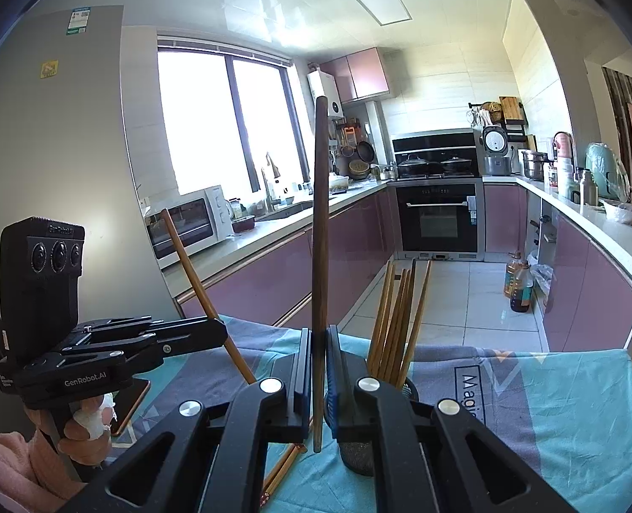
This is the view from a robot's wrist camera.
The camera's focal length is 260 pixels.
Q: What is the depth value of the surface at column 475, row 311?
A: roughly 1575 millimeters
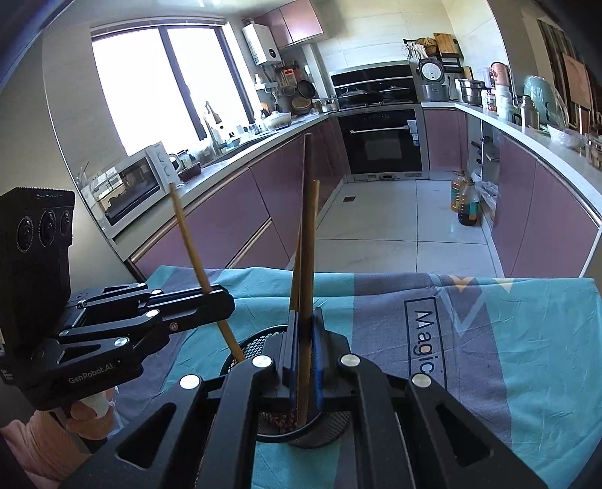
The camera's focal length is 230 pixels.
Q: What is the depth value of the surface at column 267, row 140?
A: roughly 1274 millimeters
